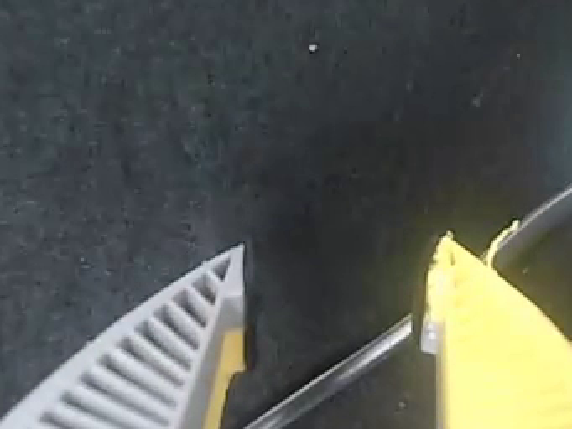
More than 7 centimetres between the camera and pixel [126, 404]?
Yes

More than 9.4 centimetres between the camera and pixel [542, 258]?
Yes

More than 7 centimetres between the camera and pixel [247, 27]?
Yes

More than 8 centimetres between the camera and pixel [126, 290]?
Yes

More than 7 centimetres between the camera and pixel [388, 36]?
Yes

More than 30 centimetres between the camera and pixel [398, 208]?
No

